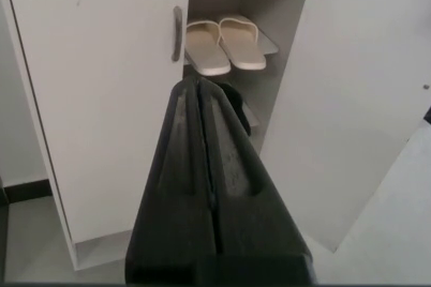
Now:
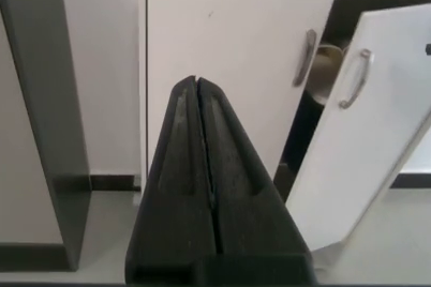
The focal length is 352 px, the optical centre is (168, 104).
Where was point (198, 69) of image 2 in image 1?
[80, 59]
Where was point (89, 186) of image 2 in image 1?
[5, 200]
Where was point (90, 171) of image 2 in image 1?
[3, 184]
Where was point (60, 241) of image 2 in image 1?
out of view
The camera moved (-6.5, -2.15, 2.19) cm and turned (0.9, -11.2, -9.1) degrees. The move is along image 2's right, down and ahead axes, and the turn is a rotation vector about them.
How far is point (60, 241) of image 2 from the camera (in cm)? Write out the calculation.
Same point in image 1: out of view, so can't triangulate
Estimated depth ≈ 81.4 cm
